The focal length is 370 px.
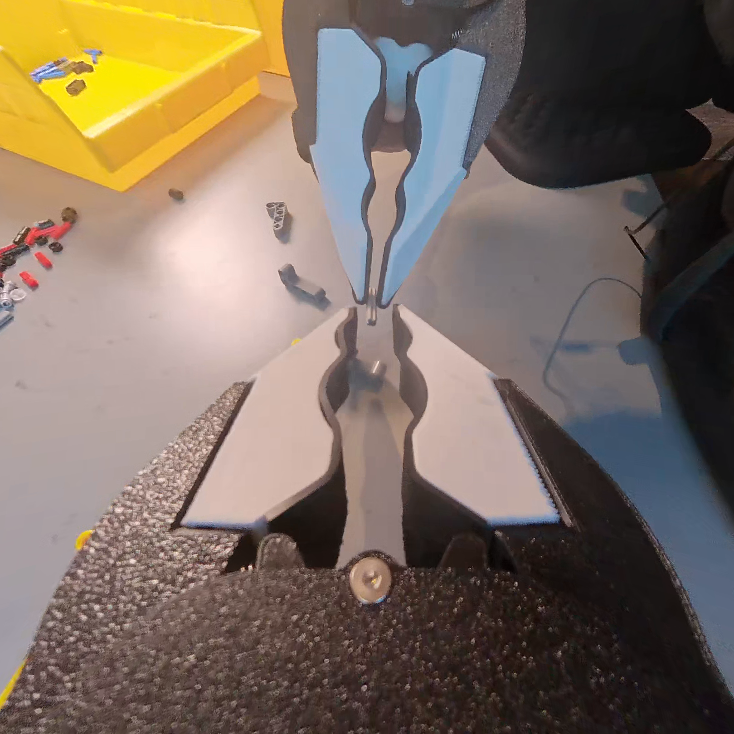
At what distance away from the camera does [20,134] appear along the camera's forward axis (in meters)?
0.296

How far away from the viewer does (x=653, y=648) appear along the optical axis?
0.049 m

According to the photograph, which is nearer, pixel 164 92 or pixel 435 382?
pixel 435 382

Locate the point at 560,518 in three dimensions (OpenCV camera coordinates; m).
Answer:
(0.034, 0.026, 0.064)

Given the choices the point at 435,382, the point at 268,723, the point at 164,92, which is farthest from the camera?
the point at 164,92

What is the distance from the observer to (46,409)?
0.210 m

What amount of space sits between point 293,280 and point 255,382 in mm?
151

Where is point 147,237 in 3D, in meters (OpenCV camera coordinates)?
(-0.163, -0.099, 0.275)

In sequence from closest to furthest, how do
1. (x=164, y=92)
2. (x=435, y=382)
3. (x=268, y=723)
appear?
1. (x=268, y=723)
2. (x=435, y=382)
3. (x=164, y=92)

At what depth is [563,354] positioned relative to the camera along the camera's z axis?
20.5cm

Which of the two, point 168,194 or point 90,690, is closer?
point 90,690

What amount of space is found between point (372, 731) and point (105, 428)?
212 millimetres

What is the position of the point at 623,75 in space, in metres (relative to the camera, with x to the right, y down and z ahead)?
(0.195, -0.222, 0.256)

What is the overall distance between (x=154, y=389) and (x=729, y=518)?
0.291 m

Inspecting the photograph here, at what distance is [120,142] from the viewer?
26.7 cm

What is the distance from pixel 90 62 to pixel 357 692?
0.636 meters

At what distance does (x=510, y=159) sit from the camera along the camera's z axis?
11.10 inches

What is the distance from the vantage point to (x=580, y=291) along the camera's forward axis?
0.225 meters

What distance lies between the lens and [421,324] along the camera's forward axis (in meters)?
0.120

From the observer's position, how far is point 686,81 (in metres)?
0.255

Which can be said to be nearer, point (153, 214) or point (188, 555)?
point (188, 555)

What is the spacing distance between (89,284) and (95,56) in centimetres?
37.5

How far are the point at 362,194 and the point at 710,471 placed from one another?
204 millimetres
